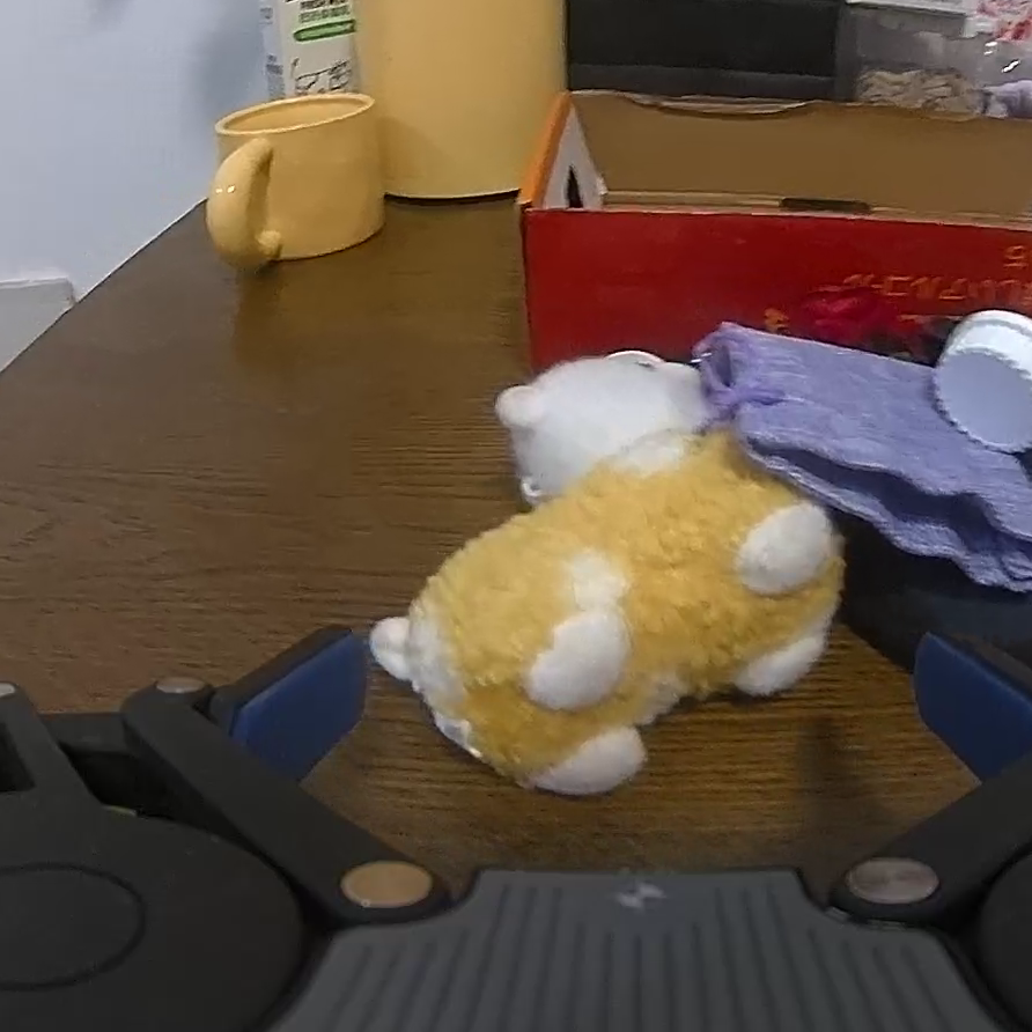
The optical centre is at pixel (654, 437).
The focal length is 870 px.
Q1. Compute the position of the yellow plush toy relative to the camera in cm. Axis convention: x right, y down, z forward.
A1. (-0.1, 3.9, 17.4)

